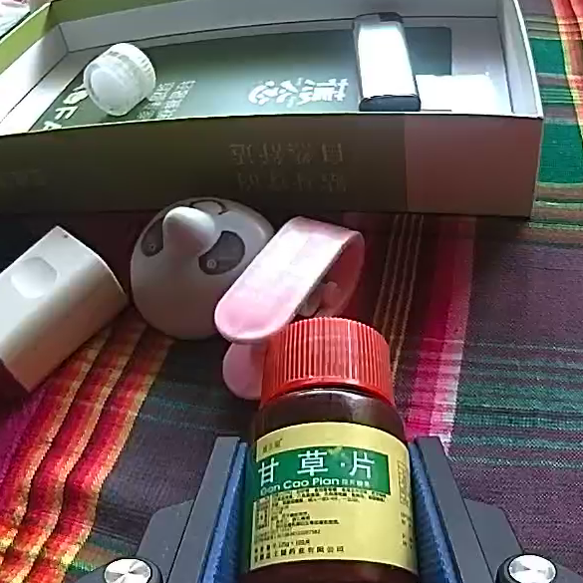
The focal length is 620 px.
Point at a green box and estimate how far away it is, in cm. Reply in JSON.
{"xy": [283, 139], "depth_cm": 16.7}
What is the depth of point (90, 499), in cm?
13.4
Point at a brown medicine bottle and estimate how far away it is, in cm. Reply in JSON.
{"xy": [327, 530], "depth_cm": 9.3}
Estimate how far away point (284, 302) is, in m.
0.137
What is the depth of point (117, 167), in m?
0.185
